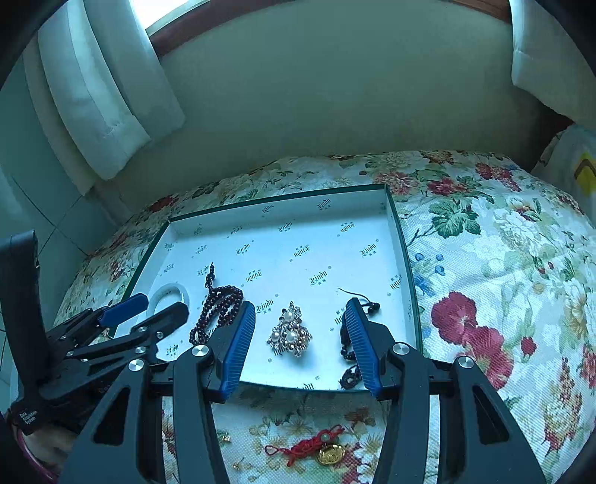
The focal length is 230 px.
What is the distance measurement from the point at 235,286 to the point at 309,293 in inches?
3.32

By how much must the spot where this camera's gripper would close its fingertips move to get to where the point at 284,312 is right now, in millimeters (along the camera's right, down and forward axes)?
(-15, 18, 64)

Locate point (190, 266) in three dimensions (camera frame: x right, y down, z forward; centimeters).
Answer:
(-14.9, 2.3, 28.5)

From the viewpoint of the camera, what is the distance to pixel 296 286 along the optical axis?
0.223 m

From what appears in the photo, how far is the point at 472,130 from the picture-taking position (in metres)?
0.365

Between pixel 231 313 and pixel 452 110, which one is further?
pixel 452 110

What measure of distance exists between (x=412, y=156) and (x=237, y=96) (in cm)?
37.2

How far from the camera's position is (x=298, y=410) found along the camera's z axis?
145 mm

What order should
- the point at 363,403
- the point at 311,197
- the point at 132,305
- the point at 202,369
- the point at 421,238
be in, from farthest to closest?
the point at 311,197, the point at 421,238, the point at 132,305, the point at 363,403, the point at 202,369

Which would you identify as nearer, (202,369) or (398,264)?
(202,369)

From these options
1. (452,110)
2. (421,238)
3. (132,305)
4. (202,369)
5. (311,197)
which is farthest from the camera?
(452,110)

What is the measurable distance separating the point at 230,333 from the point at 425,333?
155mm

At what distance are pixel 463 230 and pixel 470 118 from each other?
1.205ft

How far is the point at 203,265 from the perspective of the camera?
0.279 meters

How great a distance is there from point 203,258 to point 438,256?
0.930ft

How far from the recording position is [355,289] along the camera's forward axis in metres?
0.204

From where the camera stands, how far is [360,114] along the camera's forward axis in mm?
400

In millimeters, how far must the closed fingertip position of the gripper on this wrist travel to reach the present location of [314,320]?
71

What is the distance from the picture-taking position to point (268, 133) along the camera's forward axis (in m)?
0.447

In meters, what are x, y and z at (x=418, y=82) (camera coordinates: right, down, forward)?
(0.240, -0.338, 0.325)

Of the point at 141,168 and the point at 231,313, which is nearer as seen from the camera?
the point at 231,313

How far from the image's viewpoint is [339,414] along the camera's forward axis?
13.6 cm

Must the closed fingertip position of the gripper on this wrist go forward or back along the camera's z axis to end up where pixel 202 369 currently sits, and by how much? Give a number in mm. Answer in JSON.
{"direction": "back", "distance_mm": 63}

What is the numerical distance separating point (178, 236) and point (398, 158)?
1.346 feet

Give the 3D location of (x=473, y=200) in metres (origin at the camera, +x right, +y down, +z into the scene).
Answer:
(0.230, -0.065, 0.236)

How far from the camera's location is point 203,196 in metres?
0.458

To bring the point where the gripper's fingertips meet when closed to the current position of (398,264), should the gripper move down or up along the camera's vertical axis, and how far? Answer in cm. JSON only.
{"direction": "up", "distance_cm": 2.2}
